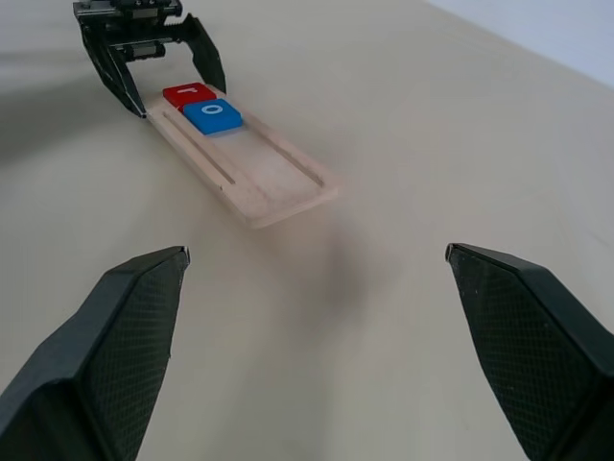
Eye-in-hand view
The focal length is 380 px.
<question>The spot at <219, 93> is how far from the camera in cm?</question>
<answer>about 30.0 cm</answer>
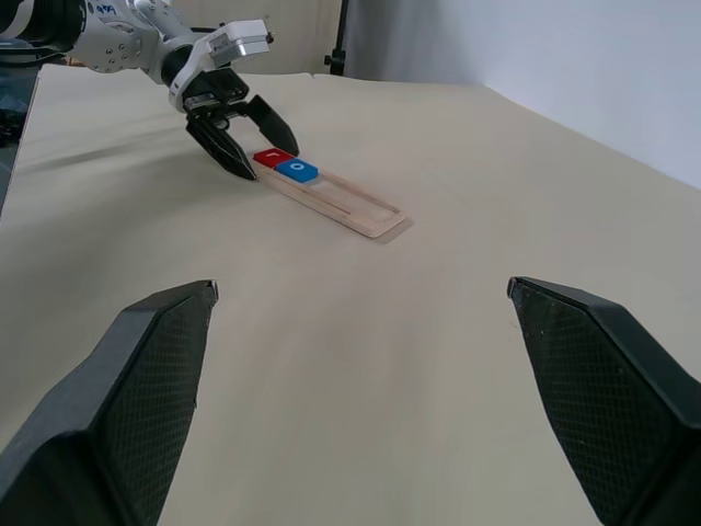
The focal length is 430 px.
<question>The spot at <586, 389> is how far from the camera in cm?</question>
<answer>about 7.3 cm</answer>
